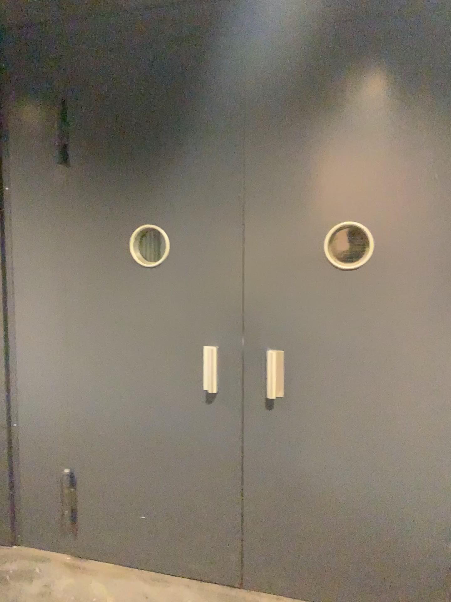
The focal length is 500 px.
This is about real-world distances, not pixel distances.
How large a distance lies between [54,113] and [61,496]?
74.1 inches

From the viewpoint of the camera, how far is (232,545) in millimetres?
2275

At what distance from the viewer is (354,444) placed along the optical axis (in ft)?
6.86

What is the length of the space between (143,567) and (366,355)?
149cm

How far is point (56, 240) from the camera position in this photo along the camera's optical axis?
2.42m

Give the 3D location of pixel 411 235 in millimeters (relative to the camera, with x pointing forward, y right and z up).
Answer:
(1969, 726, 252)

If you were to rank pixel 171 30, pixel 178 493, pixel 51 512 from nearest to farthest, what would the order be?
pixel 171 30
pixel 178 493
pixel 51 512

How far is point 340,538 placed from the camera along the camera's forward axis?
214 cm

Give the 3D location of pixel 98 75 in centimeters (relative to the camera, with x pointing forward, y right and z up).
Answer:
(229, -58, 102)

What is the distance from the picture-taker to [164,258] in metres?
2.26

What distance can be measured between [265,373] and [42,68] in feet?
5.79

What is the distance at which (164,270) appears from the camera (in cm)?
227

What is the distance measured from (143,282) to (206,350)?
0.43m

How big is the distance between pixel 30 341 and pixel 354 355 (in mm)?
1573

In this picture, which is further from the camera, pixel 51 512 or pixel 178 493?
pixel 51 512

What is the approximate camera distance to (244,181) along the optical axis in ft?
7.00

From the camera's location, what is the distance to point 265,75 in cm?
208

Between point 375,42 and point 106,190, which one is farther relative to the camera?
point 106,190

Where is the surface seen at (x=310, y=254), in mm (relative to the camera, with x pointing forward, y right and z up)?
(2086, 349, 188)

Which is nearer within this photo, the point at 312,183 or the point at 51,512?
the point at 312,183

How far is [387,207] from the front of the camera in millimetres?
1985

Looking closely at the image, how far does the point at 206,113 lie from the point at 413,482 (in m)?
1.77

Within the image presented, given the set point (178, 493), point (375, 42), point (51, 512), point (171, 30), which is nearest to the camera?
point (375, 42)
